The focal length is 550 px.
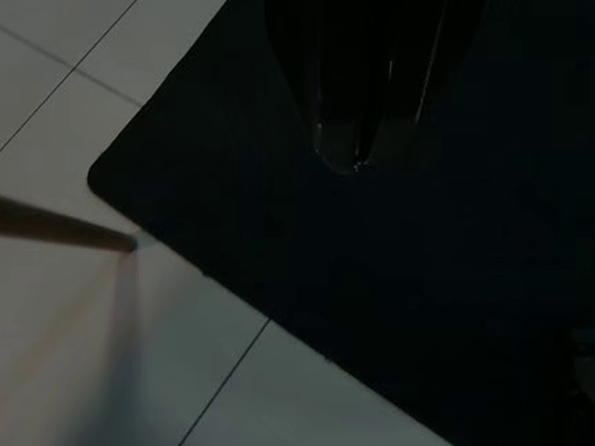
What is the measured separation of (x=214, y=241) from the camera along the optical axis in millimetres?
771

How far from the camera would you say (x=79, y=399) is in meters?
0.719

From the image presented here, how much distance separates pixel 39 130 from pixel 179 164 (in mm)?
246

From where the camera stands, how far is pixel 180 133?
85.9 cm

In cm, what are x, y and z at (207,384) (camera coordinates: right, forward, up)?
(-11.1, 68.0, -19.9)

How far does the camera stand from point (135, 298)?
0.738 m

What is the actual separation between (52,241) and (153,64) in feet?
1.245

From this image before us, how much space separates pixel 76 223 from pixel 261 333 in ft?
0.840

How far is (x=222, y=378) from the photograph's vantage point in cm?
67.6

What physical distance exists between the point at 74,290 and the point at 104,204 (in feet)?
0.420

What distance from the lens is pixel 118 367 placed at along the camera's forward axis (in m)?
0.712

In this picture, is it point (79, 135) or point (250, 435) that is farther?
point (79, 135)

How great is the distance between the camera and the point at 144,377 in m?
0.700

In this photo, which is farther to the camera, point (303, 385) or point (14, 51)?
point (14, 51)

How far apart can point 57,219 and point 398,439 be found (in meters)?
0.448

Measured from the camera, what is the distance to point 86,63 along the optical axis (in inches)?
36.03

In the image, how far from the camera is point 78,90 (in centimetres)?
89.4

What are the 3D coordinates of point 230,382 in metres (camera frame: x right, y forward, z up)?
(-0.081, 0.675, -0.196)

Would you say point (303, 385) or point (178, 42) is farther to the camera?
point (178, 42)

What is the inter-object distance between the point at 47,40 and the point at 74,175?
30.1 centimetres

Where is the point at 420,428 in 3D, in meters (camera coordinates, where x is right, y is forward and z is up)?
(0.135, 0.594, -0.224)
